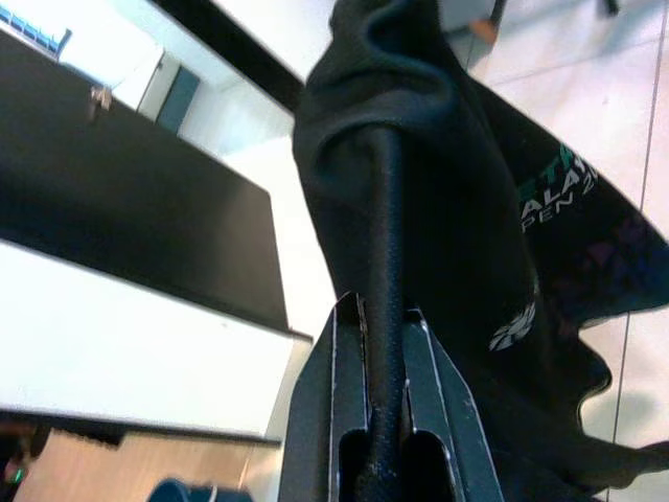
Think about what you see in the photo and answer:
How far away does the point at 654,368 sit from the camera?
2.593 feet

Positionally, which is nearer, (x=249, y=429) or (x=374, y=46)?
(x=374, y=46)

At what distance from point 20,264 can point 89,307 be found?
0.157 m

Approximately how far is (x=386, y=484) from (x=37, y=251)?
1020 millimetres

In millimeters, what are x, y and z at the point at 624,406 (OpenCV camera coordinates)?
(559, 304, 797)

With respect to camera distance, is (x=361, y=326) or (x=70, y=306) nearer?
(x=361, y=326)

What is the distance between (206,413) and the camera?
1096 mm

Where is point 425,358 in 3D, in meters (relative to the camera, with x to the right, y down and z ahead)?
(0.017, 0.021, 0.079)

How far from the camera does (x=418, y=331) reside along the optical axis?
0.083 m

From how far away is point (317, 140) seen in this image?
0.122 metres

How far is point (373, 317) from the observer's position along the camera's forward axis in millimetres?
81

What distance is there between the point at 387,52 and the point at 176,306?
3.353 ft

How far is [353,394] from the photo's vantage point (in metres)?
0.071

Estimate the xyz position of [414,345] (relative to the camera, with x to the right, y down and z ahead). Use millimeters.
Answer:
(15, 19, 80)

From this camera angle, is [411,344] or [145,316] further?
[145,316]

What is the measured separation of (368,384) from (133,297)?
102.4 cm

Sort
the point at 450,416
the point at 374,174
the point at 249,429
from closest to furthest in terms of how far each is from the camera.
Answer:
the point at 450,416, the point at 374,174, the point at 249,429

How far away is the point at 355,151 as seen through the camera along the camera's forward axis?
4.43 inches

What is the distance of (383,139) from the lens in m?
0.103

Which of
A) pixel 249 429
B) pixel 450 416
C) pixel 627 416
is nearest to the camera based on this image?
pixel 450 416

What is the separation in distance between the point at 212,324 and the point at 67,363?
32.8 centimetres

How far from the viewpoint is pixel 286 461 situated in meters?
0.066
